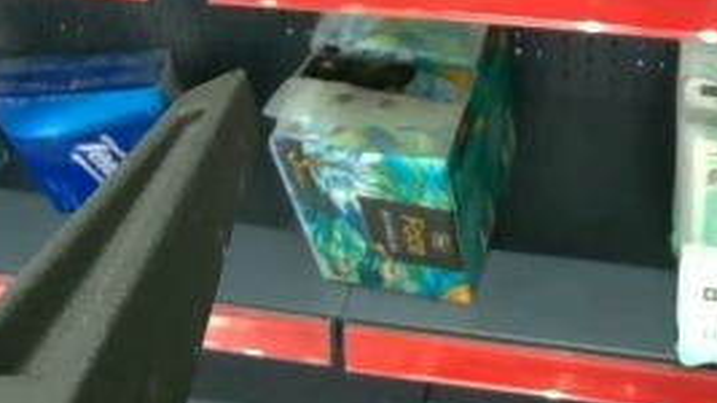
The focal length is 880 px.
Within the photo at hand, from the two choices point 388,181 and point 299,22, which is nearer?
point 388,181

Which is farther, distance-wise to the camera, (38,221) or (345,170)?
(38,221)

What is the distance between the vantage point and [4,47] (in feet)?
2.868

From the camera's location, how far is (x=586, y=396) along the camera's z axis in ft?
2.194

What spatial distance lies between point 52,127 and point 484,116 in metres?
0.335

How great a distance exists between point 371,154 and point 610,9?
0.234 metres

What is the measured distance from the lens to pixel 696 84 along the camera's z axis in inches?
26.74

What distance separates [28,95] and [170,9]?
13.7 cm

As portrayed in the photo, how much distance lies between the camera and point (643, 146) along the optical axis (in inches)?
29.89

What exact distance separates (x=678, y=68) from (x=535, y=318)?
0.239m

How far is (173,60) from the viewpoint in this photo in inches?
32.93

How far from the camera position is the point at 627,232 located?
2.375 feet

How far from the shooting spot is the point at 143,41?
0.834 meters

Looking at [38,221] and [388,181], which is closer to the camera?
[388,181]

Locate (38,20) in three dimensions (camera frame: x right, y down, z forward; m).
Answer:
(-0.278, -0.163, 0.853)

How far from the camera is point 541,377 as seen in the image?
67.3cm

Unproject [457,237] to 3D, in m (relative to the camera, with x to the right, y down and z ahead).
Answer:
(0.074, 0.027, 0.639)

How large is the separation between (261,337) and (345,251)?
0.342 ft

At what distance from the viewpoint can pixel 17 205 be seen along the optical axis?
2.764 ft

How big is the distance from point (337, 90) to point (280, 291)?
0.629ft

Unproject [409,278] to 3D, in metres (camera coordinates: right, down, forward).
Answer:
(0.043, 0.060, 0.697)
